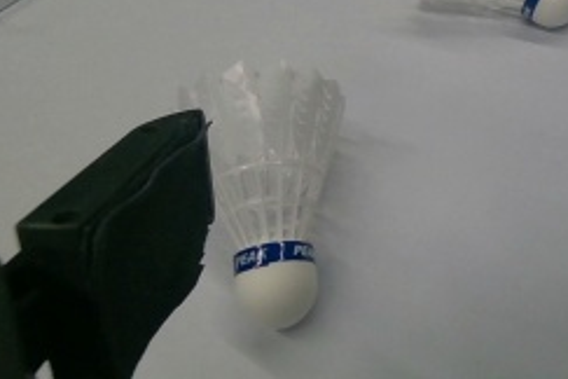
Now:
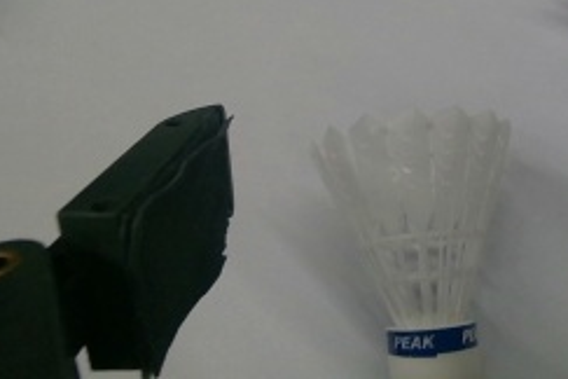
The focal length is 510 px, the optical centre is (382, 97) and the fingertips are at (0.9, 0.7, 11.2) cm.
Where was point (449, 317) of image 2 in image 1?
[284, 236]
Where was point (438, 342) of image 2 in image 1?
[269, 254]
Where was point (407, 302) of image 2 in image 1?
[247, 227]
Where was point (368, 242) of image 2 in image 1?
[215, 182]
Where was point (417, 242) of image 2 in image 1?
[253, 171]
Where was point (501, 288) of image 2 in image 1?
[346, 231]
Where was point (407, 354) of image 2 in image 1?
[246, 268]
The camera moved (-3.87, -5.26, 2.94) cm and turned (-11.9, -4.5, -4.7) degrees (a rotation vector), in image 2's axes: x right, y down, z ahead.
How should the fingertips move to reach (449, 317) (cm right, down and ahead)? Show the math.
Match in image 1: (284, 236)
Lens distortion: small
With the camera's turn undone = (284, 236) rotated by (11.9, 4.5, 4.7) degrees = (321, 119)
Parallax in y = 119 - 317 = -198 px
Pixels from centre = 119 - 97 = 22 px
Depth = (focal length · move down - pixels from centre · move ahead) / parallax = (510 · (-5.26) - 22 · 2.94) / (-198) = (-2682.6 - 64.68) / (-198) = -2747.28 / (-198) = 13.9 cm
Right of the camera = (x - centre x) · depth / focal length = (449 - 382) · 13.9 / 510 = 1.8 cm
Down from the camera = (y - centre y) · depth / focal length = (317 - 97) · 13.9 / 510 = 6.0 cm
From the fingertips = (right, down, depth) - fingertips = (1.8, 6.0, 13.9) - (0.9, 0.7, 11.2) = (0.9, 5.3, 2.7) cm
If I closed now, would that point be between the fingertips? no
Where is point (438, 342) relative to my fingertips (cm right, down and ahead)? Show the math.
Match in image 1: (269, 254)
Lens distortion: small
With the camera's turn undone = (269, 254) rotated by (11.9, 4.5, 4.7) degrees = (306, 135)
Parallax in y = 135 - 342 = -207 px
Pixels from centre = 135 - 97 = 38 px
Depth = (focal length · move down - pixels from centre · move ahead) / parallax = (510 · (-5.26) - 38 · 2.94) / (-207) = (-2682.6 - 111.72) / (-207) = -2794.32 / (-207) = 13.5 cm
Right of the camera = (x - centre x) · depth / focal length = (438 - 382) · 13.5 / 510 = 1.5 cm
Down from the camera = (y - centre y) · depth / focal length = (342 - 97) · 13.5 / 510 = 6.5 cm
From the fingertips = (right, down, depth) - fingertips = (1.5, 6.5, 13.5) - (0.9, 0.7, 11.2) = (0.6, 5.8, 2.3) cm
If I closed now, would that point be between the fingertips? no
